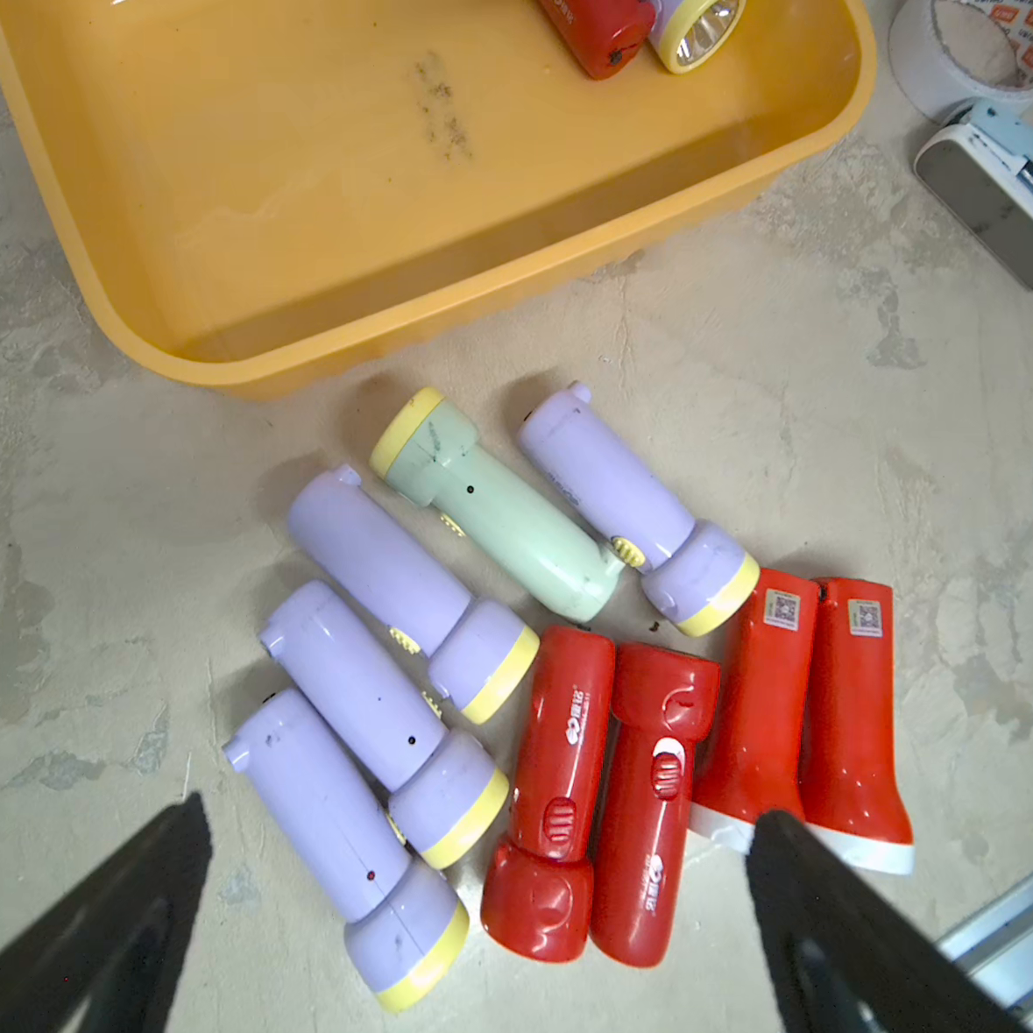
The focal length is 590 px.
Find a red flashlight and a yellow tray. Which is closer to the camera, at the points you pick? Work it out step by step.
Red flashlight: pixel (664, 684), depth ≈ 24.6 cm
Yellow tray: pixel (320, 177), depth ≈ 30.1 cm
Compare the depths: 24.6 < 30.1
Closer to the camera: red flashlight
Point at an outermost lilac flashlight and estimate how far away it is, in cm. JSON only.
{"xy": [396, 900], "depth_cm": 22.8}
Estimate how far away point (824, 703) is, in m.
0.262
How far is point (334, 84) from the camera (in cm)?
30.8
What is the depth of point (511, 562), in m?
0.260
